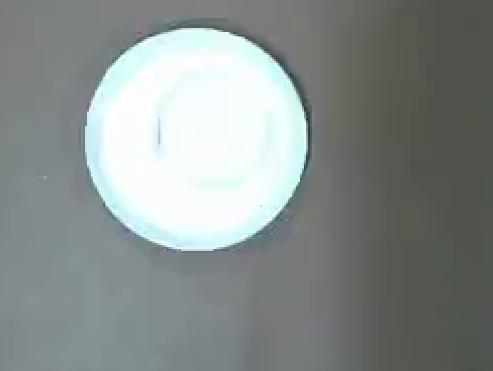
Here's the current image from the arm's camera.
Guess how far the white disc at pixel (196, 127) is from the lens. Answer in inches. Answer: 25.6
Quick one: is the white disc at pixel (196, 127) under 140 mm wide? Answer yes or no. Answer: No.
